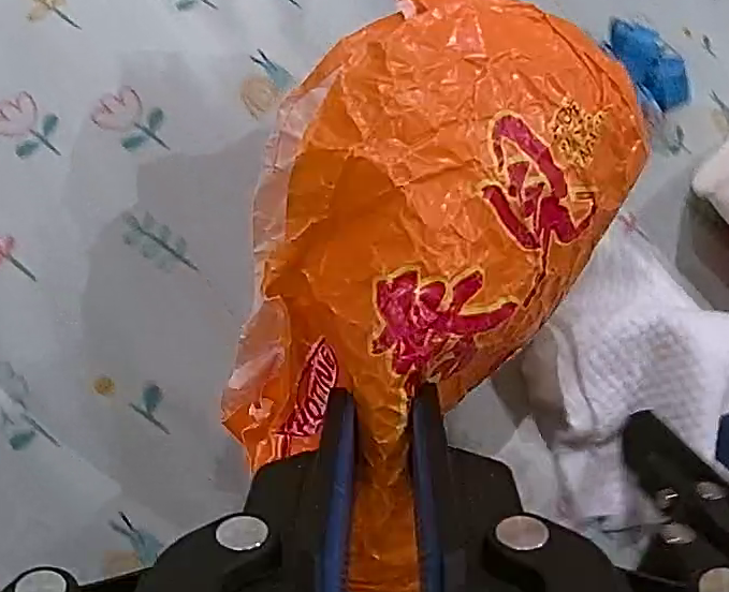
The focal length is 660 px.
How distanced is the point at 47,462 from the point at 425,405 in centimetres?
9.8

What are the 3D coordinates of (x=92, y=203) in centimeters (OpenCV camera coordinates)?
(-7.3, -2.4, 16.6)

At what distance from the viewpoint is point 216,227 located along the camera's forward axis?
0.573 feet

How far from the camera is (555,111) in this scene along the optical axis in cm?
12.7

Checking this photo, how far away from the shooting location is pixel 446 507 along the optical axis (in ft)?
0.279

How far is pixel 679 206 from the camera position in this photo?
22.9cm

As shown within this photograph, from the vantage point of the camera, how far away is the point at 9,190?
0.159 m

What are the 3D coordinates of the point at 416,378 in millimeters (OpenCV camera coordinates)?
(9, 14, 114)

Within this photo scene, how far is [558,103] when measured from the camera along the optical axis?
0.128 metres

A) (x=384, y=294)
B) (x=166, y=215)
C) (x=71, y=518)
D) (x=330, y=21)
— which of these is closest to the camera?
(x=384, y=294)

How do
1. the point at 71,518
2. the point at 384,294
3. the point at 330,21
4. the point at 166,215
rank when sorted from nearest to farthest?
1. the point at 384,294
2. the point at 71,518
3. the point at 166,215
4. the point at 330,21

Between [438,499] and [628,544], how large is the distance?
0.133m

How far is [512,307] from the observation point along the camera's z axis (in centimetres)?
12.3

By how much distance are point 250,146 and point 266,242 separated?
6.6cm

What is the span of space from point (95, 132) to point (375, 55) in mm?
93

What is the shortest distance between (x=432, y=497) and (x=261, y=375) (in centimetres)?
5.1

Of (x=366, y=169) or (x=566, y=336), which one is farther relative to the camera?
(x=566, y=336)

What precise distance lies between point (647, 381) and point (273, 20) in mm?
163

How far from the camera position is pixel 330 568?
77mm

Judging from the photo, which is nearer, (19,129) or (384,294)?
(384,294)

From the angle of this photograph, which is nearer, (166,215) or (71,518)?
(71,518)

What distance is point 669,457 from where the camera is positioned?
164 millimetres

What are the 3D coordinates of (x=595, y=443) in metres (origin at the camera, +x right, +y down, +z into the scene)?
(0.070, 0.046, 0.190)
